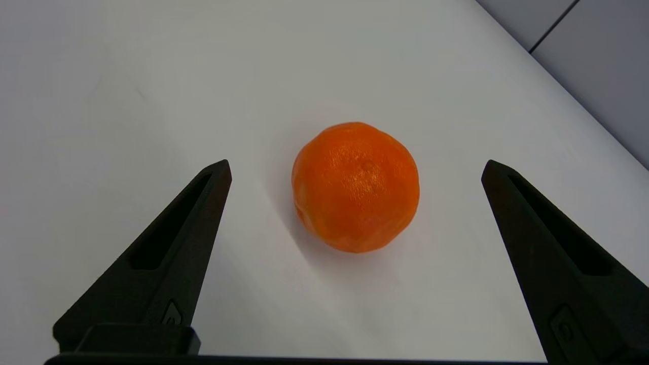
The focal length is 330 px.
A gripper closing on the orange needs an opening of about 8 centimetres.
